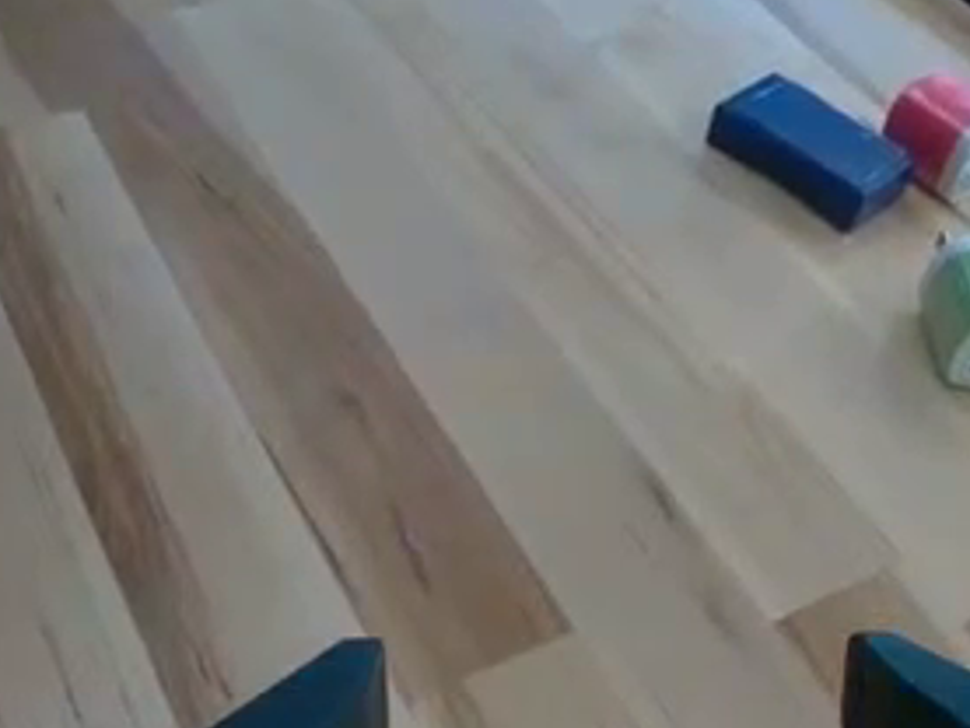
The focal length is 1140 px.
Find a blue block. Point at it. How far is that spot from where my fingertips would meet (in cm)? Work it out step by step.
Where the fingertips would meet: at (643, 672), depth ≈ 10.9 cm
Blue block: at (814, 152), depth ≈ 36.9 cm
Ahead = object depth - fingertip depth = 36.9 - 10.9 = 26.0 cm
Right of the fingertips ≈ 8.1 cm
Down from the fingertips ≈ -12.5 cm
Straight-line distance = √(ahead² + right² + down²) = √(26.0² + 8.1² + (-12.5)²) = 30.0 cm
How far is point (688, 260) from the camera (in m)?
0.351
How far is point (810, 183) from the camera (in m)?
0.372
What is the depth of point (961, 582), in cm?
28.7
